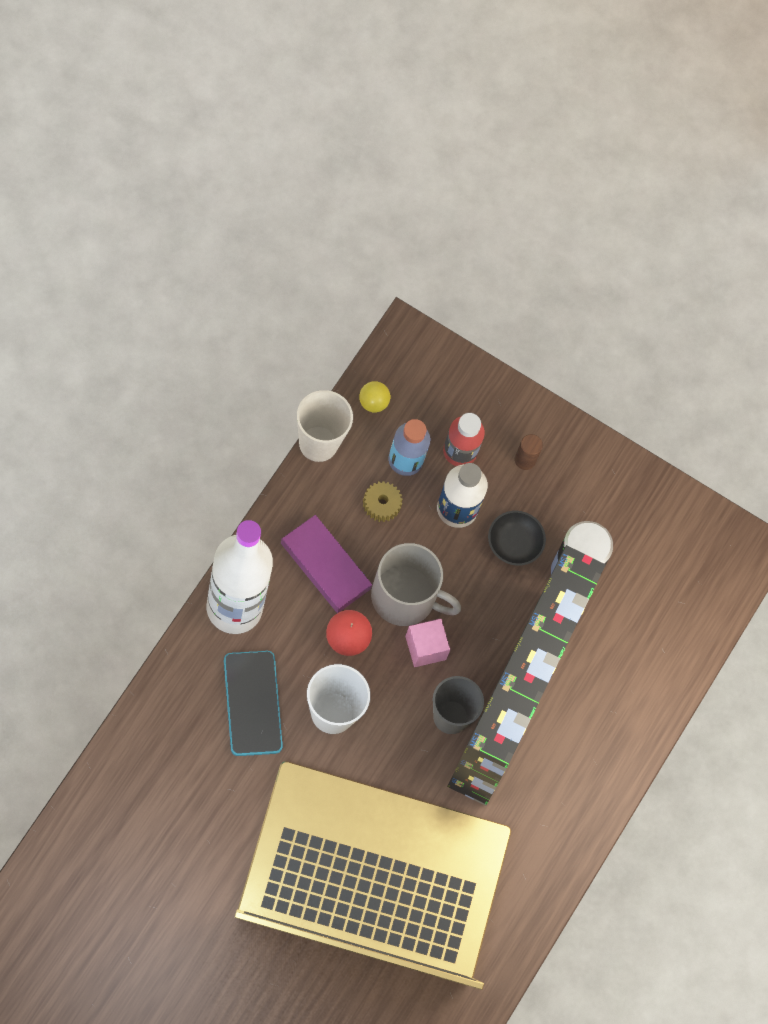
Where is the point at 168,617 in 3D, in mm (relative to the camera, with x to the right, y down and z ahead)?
(-336, 165, 4692)

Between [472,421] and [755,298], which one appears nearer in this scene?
[472,421]

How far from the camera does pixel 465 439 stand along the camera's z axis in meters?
4.080

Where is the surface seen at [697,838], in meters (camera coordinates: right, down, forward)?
(0.486, 0.506, 4.659)

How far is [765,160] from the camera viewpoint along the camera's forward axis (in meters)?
5.083

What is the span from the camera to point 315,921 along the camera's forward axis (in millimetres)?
3902

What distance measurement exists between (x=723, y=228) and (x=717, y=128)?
0.613 ft

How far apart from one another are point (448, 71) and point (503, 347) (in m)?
0.510

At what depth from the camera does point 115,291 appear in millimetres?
4873

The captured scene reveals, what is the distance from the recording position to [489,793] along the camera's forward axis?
3.937m

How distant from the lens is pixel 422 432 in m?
4.047

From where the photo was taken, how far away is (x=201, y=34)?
505.2cm

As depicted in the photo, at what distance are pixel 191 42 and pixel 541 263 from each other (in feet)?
2.291

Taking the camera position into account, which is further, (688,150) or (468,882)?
(688,150)

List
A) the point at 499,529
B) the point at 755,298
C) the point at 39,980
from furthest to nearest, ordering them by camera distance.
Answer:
1. the point at 755,298
2. the point at 499,529
3. the point at 39,980

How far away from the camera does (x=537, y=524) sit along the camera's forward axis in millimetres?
4119

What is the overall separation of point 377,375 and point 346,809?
0.628 metres
